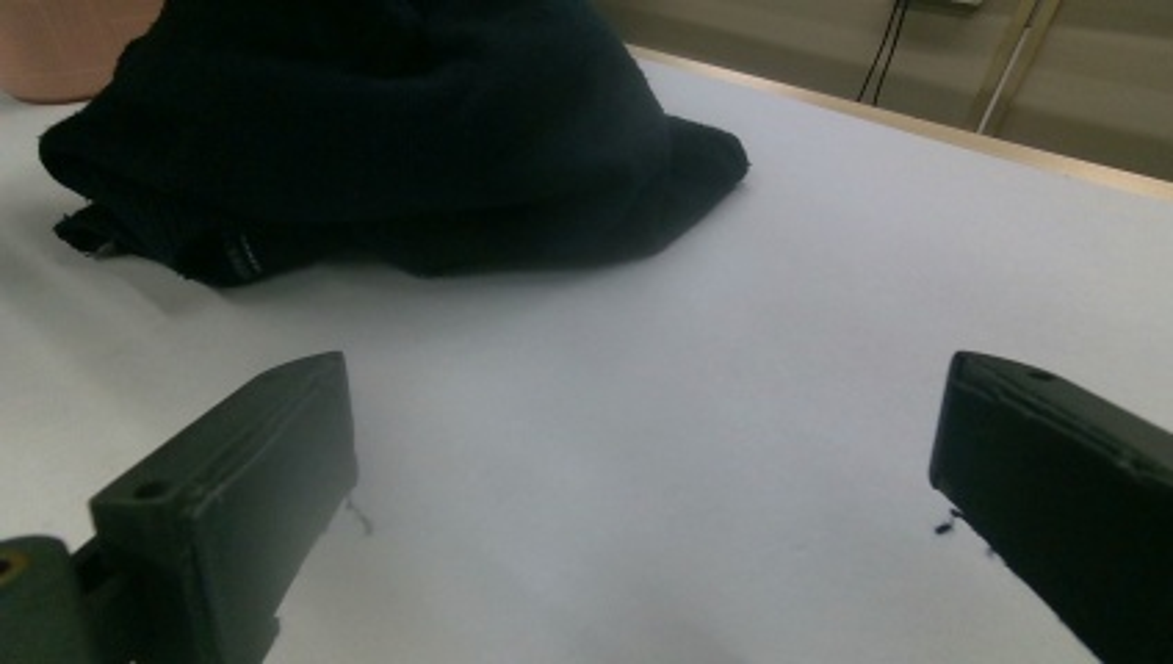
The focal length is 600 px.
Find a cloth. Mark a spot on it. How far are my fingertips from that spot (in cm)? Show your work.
Where the fingertips would meet: at (632, 365), depth ≈ 11.2 cm
Cloth: at (385, 125), depth ≈ 19.9 cm
Ahead = object depth − fingertip depth = 19.9 − 11.2 = 8.7 cm
Right of the fingertips ≈ -7.5 cm
Down from the fingertips ≈ -7.4 cm
Total distance = √(ahead² + right² + down²) = √(8.7² + (-7.5)² + (-7.4)²) = 13.7 cm
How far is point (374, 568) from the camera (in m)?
0.143
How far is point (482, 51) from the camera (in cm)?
20.2
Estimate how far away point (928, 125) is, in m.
0.452
